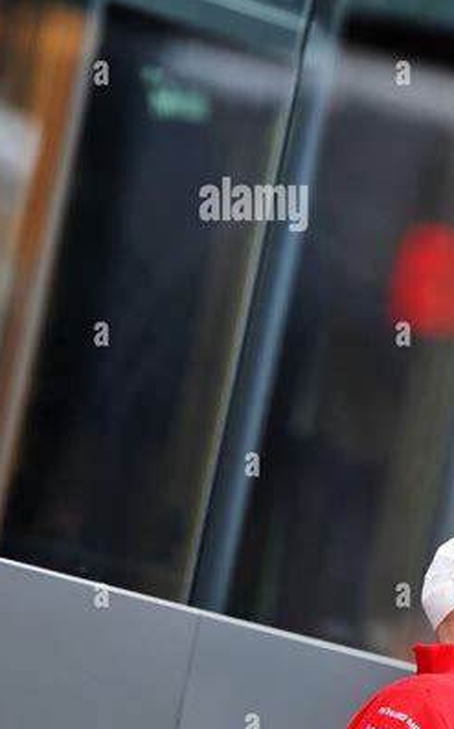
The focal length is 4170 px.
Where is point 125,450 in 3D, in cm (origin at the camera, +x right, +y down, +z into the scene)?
(-20, 17, 844)

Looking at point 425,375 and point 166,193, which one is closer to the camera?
point 166,193

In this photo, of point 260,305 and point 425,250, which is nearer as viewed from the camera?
point 260,305

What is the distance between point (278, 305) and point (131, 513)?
1.64 ft

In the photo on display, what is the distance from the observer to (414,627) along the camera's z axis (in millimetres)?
8581

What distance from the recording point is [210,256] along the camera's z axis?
799 centimetres

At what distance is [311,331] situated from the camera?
377 inches

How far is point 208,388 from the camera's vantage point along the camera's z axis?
8034mm

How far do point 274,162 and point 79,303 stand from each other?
2637 mm

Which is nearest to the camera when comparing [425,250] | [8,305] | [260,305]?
[260,305]

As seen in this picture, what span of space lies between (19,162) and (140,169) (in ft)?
1.28

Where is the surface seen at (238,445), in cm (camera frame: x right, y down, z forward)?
(2, 15, 776)

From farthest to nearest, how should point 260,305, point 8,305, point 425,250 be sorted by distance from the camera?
point 425,250 → point 8,305 → point 260,305

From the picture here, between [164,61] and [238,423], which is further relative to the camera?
[164,61]

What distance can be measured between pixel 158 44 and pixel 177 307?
6.98ft

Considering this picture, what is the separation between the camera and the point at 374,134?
10.2 m

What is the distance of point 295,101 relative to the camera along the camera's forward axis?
7.66m

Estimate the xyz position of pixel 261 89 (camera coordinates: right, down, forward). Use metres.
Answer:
(0.07, -0.58, 8.70)

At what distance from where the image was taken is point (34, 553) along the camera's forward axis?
768cm

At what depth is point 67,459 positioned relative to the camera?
908 centimetres

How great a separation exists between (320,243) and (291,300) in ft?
2.26

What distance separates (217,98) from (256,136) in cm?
107

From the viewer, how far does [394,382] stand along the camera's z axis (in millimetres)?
11221
